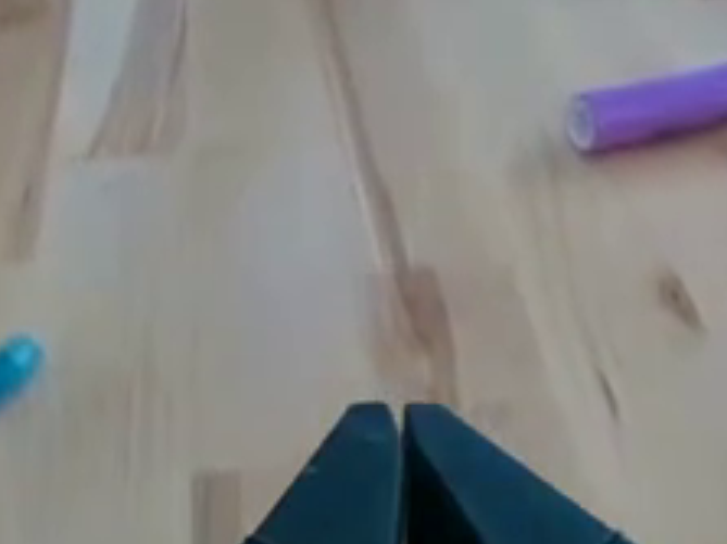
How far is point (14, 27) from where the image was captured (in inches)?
15.71

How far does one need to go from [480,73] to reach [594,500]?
18.3 cm

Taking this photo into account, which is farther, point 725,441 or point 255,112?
point 255,112

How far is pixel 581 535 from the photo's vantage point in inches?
3.03

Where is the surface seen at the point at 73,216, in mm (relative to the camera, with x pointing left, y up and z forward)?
(86, 16, 311)

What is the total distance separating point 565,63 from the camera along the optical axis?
1.242 feet

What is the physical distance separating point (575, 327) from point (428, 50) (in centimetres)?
14.7

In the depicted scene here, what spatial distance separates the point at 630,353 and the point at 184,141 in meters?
0.157

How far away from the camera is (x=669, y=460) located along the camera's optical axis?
24.3cm

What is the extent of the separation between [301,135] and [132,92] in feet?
0.216

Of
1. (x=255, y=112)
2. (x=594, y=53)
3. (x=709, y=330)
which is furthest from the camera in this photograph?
(x=594, y=53)

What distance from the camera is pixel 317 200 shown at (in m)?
0.317

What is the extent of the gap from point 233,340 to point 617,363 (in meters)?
0.096

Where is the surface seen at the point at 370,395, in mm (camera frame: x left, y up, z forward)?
(-1, -30, 258)

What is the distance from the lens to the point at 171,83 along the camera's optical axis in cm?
36.8

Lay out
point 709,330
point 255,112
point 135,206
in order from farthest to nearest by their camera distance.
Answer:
1. point 255,112
2. point 135,206
3. point 709,330

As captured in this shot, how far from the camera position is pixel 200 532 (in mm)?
227

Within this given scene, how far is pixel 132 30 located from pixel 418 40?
4.23 inches

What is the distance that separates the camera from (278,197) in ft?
1.043

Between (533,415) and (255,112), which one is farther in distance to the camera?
(255,112)

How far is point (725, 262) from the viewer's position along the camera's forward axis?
0.296 m

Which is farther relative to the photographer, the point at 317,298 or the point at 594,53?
the point at 594,53

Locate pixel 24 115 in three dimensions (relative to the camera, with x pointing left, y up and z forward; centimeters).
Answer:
(11.4, 5.3, 35.3)
